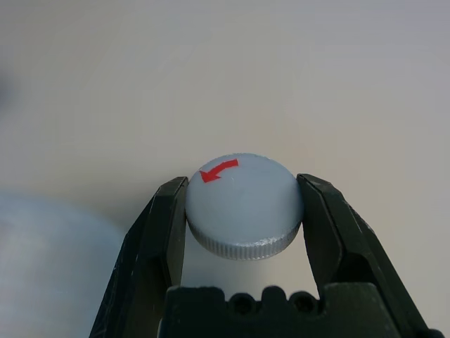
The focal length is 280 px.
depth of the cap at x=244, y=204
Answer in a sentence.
In this image, the depth of the cap at x=244, y=204 is roughly 11.1 cm.
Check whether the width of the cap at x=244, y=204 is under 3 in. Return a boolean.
True
